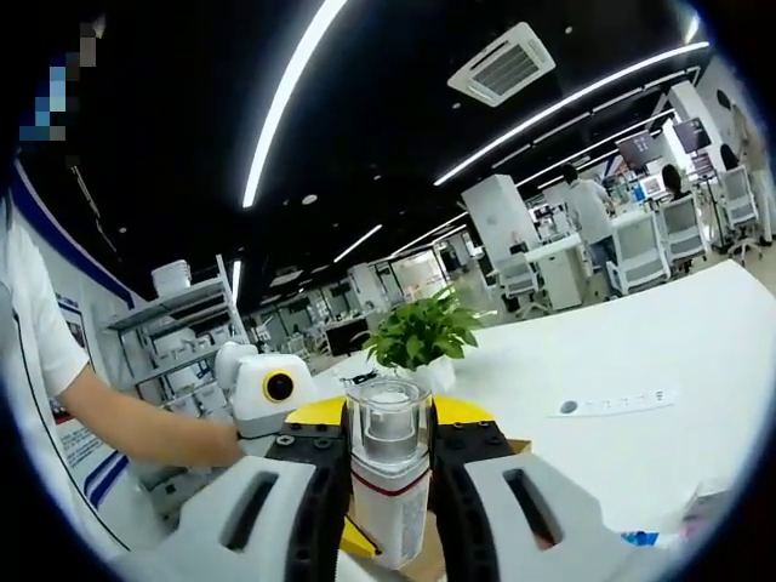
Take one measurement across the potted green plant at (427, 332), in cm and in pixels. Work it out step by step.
Actual span ≈ 28.4 cm
Edge pixels: (404, 370), (452, 292)
Span in the image = sqrt((452 - 404)^2 + (370 - 292)^2) = 92 px
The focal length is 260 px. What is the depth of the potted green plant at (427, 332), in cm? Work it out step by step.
Distance = focal length * actual span / span in the image = 260 * 28.4 / 92 = 80.3 cm
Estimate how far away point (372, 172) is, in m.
3.18
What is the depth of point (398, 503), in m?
0.07
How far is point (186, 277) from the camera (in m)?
1.86
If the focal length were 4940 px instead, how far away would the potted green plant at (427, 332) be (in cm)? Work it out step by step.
Distance = focal length * actual span / span in the image = 4940 * 28.4 / 92 = 1525.0 cm
